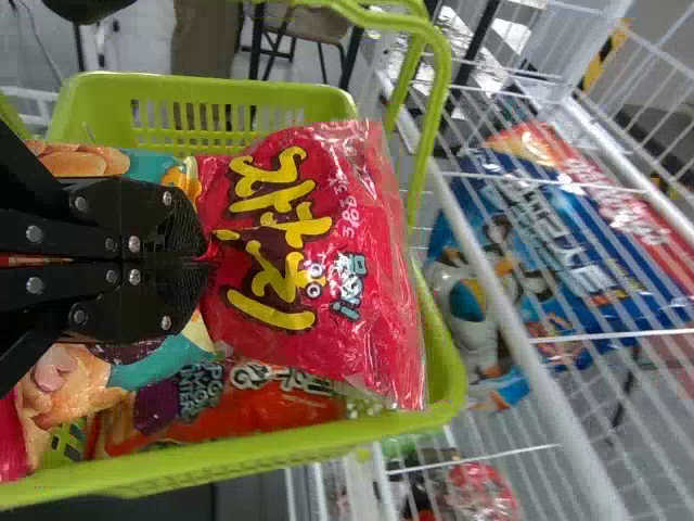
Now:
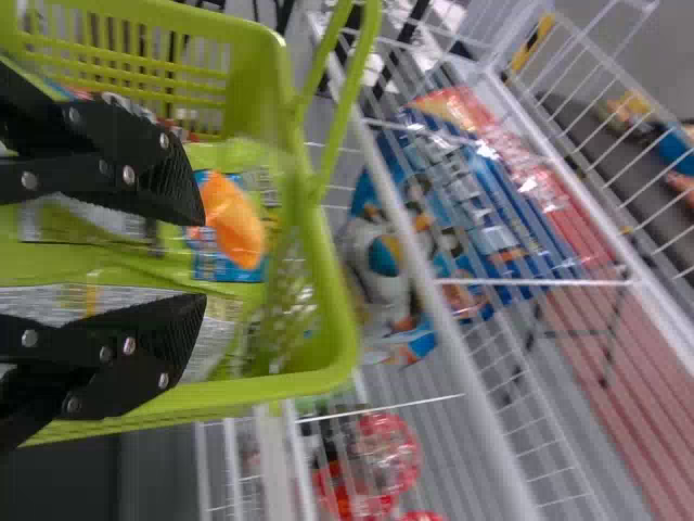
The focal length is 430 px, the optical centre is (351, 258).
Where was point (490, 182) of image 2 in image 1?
[577, 220]
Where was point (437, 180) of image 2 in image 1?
[518, 221]
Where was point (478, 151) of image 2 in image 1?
[561, 188]
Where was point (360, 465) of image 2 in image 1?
[454, 518]
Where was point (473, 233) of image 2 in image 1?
[562, 275]
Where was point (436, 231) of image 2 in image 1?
[521, 274]
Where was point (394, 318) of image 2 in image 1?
[481, 364]
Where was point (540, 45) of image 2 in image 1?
[612, 54]
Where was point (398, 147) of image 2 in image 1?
[473, 189]
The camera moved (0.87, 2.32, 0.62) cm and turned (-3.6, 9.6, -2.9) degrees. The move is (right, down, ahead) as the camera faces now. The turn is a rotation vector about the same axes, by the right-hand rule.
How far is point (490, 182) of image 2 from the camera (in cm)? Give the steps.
In image 1: (577, 220)
Lens distortion: small
Corrected for the turn = (577, 220) rotated by (3.6, -9.6, 2.9) degrees = (495, 205)
Disparity in y = 205 - 182 = 23 px
Pixels from centre = 205 - 258 = -53 px
Depth = (focal length * move down - pixels from centre * move ahead) / disparity = (430 * 2.32 - (-53) * 0.62) / 23 = (997.6 - (-32.86)) / 23 = 1030.46 / 23 = 44.8 cm
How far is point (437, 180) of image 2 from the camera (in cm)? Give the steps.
In image 1: (518, 221)
Lens distortion: small
Corrected for the turn = (518, 221) rotated by (3.6, -9.6, 2.9) degrees = (442, 202)
Disparity in y = 202 - 180 = 22 px
Pixels from centre = 202 - 258 = -56 px
Depth = (focal length * move down - pixels from centre * move ahead) / disparity = (430 * 2.32 - (-56) * 0.62) / 22 = (997.6 - (-34.72)) / 22 = 1032.32 / 22 = 46.9 cm
